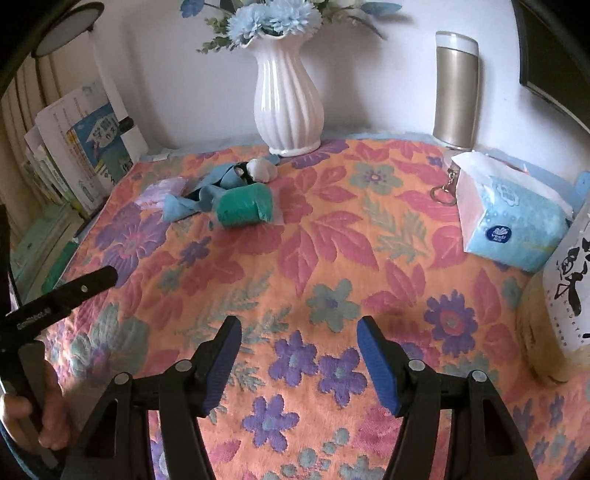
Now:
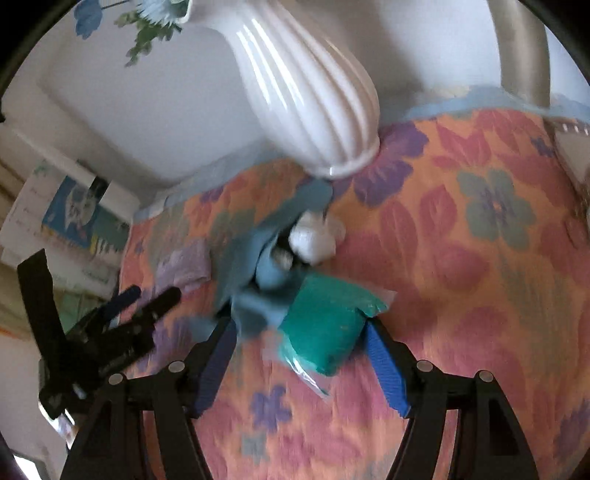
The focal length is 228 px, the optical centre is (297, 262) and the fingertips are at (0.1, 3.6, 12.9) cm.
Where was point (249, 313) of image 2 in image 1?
[208, 193]
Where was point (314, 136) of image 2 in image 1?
[279, 130]
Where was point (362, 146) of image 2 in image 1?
[304, 142]
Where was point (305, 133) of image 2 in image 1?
[275, 128]
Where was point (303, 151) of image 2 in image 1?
[271, 135]
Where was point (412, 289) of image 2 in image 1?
[303, 198]
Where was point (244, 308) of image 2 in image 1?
[207, 190]
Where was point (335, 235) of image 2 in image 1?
[270, 173]
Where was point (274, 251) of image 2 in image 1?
[236, 167]
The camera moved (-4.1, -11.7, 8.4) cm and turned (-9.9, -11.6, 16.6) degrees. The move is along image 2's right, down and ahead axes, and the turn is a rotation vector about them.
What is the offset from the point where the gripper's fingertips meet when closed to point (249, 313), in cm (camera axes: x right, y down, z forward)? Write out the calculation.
Match in image 1: (208, 193)
Lens distortion: small
With the camera's turn undone = (208, 193) rotated by (9.9, 11.6, -16.6) degrees = (233, 176)
Disparity in y = 176 - 313 = -137 px
Pixels from centre = 176 - 262 = -86 px
Depth = (focal length * move down - pixels from centre * move ahead) / disparity = (228 * (-11.7) - (-86) * 8.4) / (-137) = (-2667.6 - (-722.4)) / (-137) = -1945.2 / (-137) = 14.2 cm
Right of the camera ~ -3.1 cm
Down from the camera ~ 3.3 cm
Offset = (right, down, depth) - fingertips = (-3.1, 3.3, 14.2) - (0.1, 3.6, 12.9) = (-3.2, -0.3, 1.3) cm
If I closed now, would that point be between the fingertips? maybe
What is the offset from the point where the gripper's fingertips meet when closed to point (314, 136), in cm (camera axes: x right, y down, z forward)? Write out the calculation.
Match in image 1: (279, 130)
Lens distortion: too large to triangulate
Estimated depth ~ 13.0 cm
Right of the camera ~ 1.1 cm
Down from the camera ~ -8.1 cm
Offset = (right, down, depth) - fingertips = (1.1, -8.1, 13.0) - (0.1, 3.6, 12.9) = (1.0, -11.7, 0.1) cm
If I closed now, would that point be between the fingertips? no
